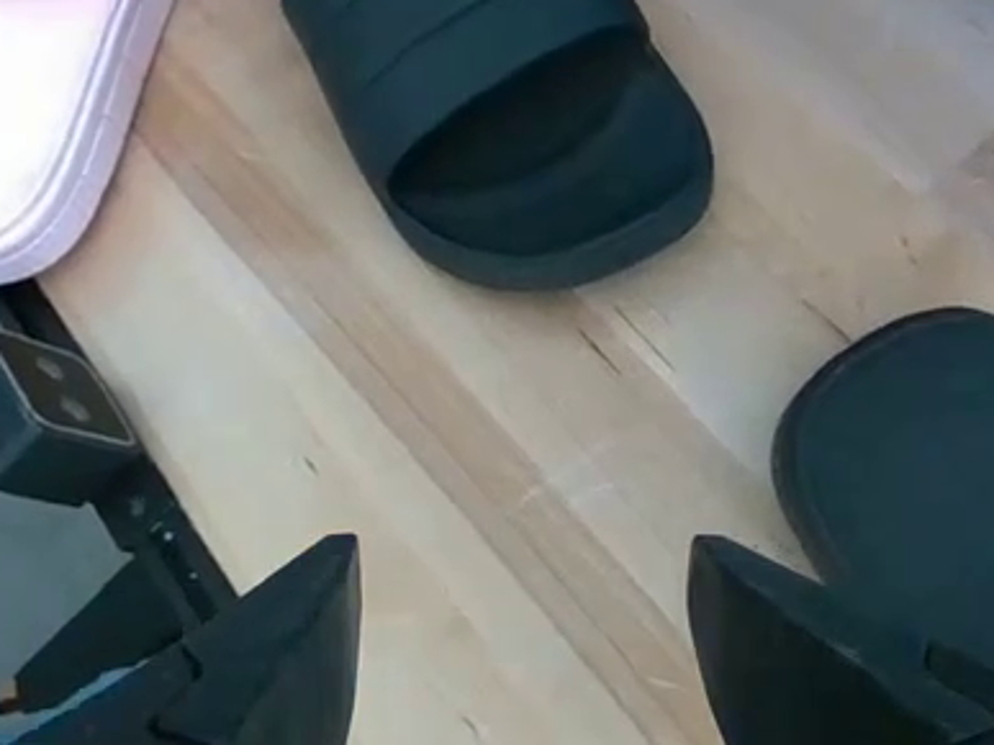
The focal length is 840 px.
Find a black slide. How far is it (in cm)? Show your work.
Position in the image: (512, 106)
Edge pixels: (361, 164), (644, 22)
Apparent span = √((644 - 361)² + (164 - 22)²) = 317 px
Actual span ≈ 8.8 cm
Depth = focal length × actual span / apparent span = 840 × 8.8 / 317 = 23.3 cm
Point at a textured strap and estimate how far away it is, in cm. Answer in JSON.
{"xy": [414, 34], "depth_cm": 22.9}
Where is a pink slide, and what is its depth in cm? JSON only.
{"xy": [44, 37], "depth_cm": 30.1}
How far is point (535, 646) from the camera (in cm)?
23.3
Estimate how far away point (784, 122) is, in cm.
25.5
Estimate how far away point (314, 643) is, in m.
0.083
